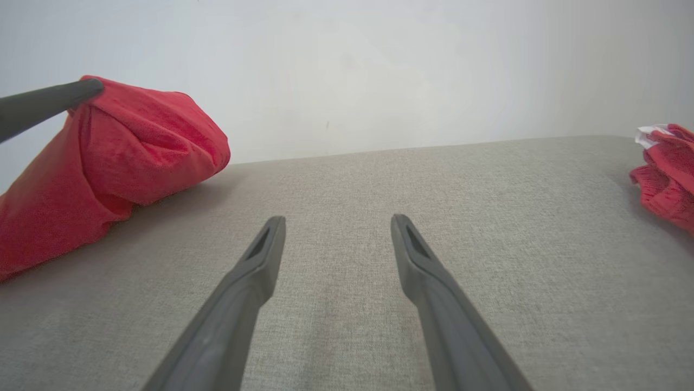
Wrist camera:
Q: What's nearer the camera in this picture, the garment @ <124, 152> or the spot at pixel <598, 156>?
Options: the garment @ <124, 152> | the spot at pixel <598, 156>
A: the garment @ <124, 152>
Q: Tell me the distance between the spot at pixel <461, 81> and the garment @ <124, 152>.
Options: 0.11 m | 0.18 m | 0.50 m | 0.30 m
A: 0.50 m
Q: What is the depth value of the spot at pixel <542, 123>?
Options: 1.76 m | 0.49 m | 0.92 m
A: 0.49 m
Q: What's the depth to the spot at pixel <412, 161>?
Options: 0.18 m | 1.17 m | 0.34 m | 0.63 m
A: 0.34 m
